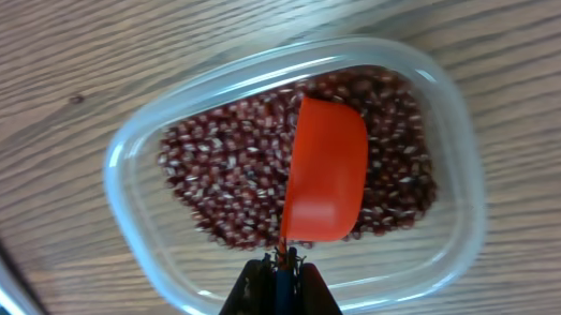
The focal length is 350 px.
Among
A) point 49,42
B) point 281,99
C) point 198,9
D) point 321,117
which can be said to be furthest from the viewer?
point 49,42

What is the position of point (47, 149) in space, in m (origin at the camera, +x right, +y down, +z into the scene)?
(-0.164, -0.006, 0.250)

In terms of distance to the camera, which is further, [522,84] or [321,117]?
[522,84]

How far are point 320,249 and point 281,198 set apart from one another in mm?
66

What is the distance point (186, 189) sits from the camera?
0.193 metres

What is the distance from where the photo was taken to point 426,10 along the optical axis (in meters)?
0.175

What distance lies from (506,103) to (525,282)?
0.121m

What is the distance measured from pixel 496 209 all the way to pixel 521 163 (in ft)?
0.104

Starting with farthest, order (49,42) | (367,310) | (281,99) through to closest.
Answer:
(367,310) → (49,42) → (281,99)

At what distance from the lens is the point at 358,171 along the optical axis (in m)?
0.139

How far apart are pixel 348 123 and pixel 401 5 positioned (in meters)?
0.080

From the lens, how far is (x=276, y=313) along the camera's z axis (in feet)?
0.247

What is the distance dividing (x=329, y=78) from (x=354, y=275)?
14.7cm

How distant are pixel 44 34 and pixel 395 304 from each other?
0.957ft

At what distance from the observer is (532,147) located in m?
0.189

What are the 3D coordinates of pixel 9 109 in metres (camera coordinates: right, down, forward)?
(-0.187, -0.033, 0.244)

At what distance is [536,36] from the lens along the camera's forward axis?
0.556 feet

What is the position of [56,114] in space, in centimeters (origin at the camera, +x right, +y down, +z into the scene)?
(-15.1, -2.9, 23.8)

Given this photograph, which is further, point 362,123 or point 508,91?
point 508,91

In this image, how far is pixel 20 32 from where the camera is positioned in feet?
0.728

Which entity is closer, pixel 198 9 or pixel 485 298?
pixel 198 9

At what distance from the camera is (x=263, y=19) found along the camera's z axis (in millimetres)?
192

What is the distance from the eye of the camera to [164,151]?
0.183 m
